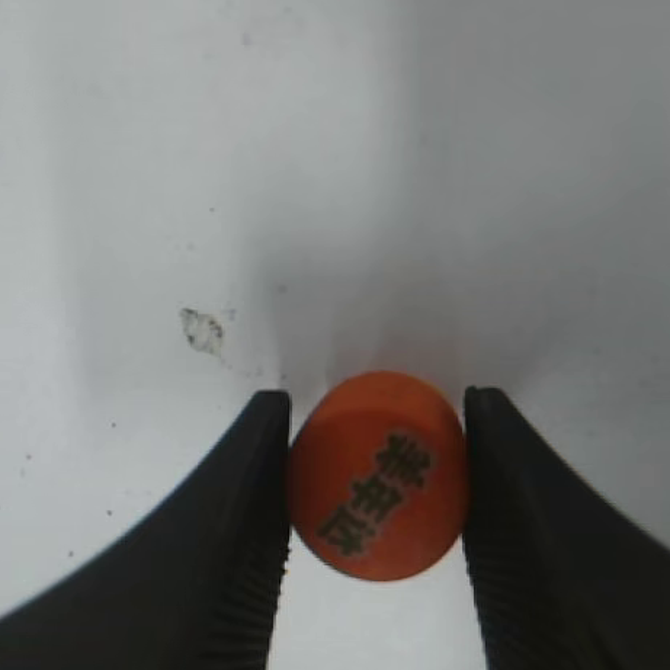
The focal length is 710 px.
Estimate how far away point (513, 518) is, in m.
0.084
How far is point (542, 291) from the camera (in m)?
0.123
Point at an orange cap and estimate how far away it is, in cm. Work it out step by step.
Pixel: (378, 458)
Edge pixels: (377, 372), (377, 580)
Span in pixels = 580 − 372 = 208 px
Physical span ≈ 3.1 cm
Distance from the camera = focal length × physical span / span in pixels = 710 × 3.1 / 208 = 10.6 cm
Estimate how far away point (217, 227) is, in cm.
12.5
